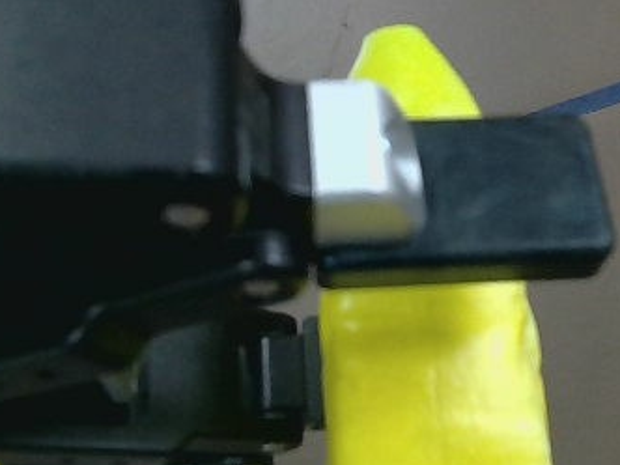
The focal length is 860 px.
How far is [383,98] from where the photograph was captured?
0.322 feet

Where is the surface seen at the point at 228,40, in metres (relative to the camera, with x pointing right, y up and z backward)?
(-0.008, 0.019, -0.087)

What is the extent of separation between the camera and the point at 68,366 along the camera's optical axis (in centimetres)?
11.0

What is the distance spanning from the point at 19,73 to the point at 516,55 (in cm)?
37.2

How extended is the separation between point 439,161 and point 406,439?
3.7cm

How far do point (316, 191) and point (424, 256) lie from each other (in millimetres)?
15

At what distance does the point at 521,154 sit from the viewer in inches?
4.07

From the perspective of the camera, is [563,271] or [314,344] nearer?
[563,271]

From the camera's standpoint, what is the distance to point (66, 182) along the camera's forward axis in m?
0.078

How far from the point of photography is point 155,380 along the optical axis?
0.504 feet

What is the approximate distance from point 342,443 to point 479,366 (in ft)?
0.069

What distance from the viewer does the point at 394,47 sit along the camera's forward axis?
5.60 inches

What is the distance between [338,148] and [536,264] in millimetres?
27

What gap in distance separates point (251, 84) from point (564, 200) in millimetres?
39

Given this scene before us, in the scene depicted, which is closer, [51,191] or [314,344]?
[51,191]

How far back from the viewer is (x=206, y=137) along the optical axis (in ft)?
0.263

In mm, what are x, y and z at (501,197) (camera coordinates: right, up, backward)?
(22, 4, -100)

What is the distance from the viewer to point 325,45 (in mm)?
546

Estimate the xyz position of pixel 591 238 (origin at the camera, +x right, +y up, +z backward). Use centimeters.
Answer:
(3.2, -0.1, -9.7)

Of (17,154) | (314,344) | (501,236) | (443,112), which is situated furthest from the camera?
(314,344)

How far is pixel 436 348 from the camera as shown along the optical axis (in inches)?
4.56

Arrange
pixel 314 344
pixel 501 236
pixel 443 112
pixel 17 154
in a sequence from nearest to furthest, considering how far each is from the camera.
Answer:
pixel 17 154 < pixel 501 236 < pixel 443 112 < pixel 314 344

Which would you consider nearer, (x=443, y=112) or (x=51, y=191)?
(x=51, y=191)
